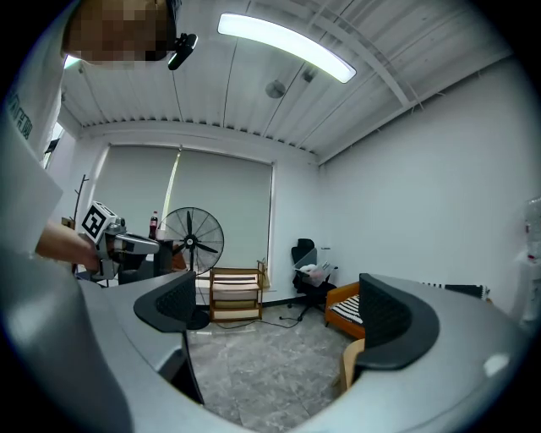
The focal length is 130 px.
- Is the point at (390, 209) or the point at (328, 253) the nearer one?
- The point at (390, 209) is nearer the lens.
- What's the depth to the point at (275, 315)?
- I'd say 1.54 m.
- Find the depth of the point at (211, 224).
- Approximately 1.43 m.
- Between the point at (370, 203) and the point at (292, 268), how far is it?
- 1.58 m
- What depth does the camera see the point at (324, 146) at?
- The camera is 2.27 m from the point at (324, 146).
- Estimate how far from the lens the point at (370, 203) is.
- 1.57 m or so.
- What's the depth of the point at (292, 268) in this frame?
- Roughly 2.03 m.
